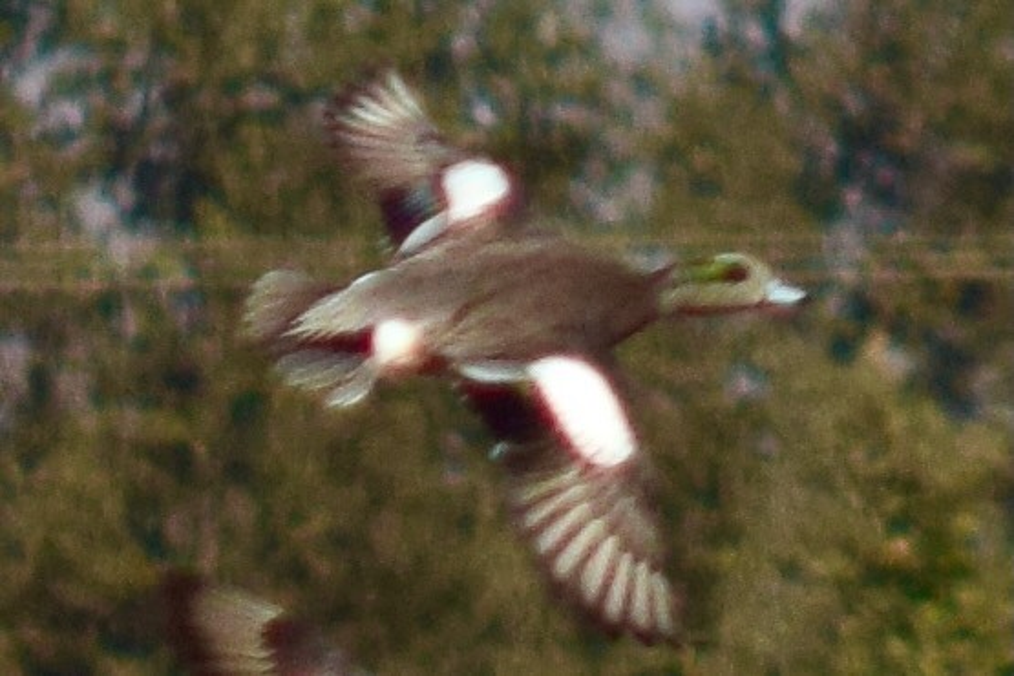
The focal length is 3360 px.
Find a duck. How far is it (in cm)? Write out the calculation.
Pixel: (503, 346)
Edges: (327, 110), (678, 636)
Span in the image = sqrt((678 - 327)^2 + (636 - 110)^2) = 632 px
Actual span: about 54.0 cm
Distance from the camera = focal length * actual span / span in the image = 3360 * 54.0 / 632 = 287.1 cm
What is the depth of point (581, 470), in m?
2.870
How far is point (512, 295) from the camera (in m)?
2.848
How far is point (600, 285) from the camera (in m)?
2.855
